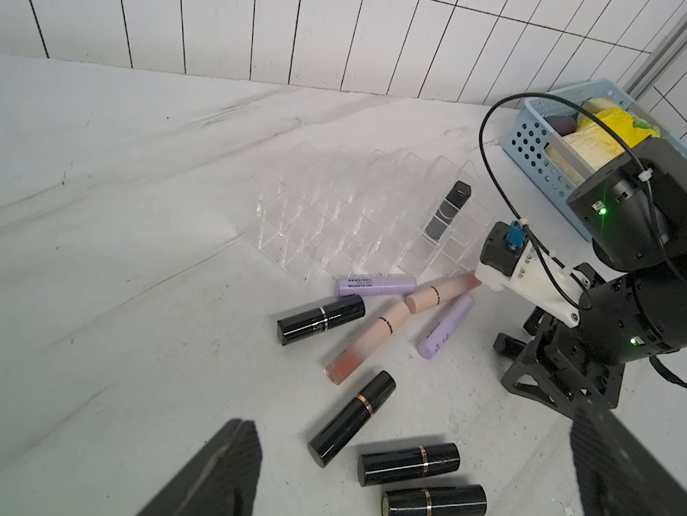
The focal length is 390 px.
### To center the gripper on the pale lilac plastic tube at pixel x=433, y=341, go left or right?
right

### Is the peach-pink slim tube at pixel x=391, y=319 less than 19 cm away from the gripper tips or not? (yes/no)
no

### How much distance separates the camera from the pale lilac plastic tube at pixel x=433, y=341 in centimetres? Roughly is fine.
36 cm

